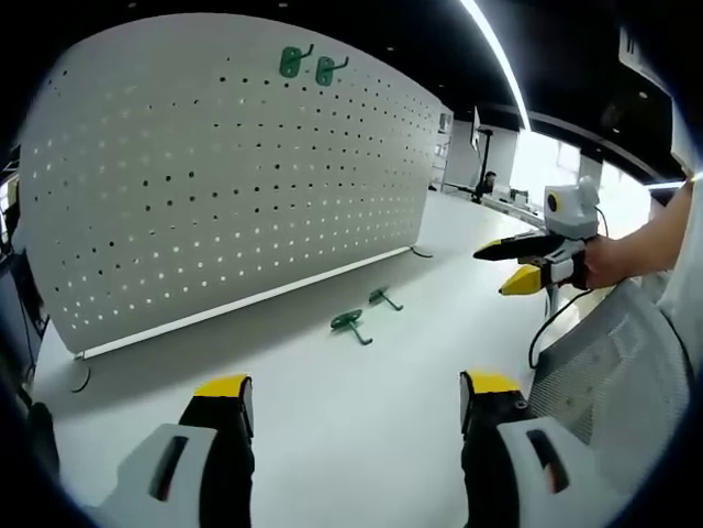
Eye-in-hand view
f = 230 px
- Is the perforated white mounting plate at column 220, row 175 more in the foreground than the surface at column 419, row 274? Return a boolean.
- true
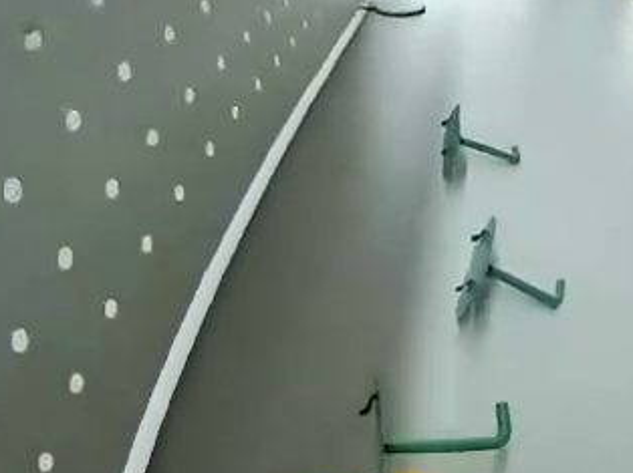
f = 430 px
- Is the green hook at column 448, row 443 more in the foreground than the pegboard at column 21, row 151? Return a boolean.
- false
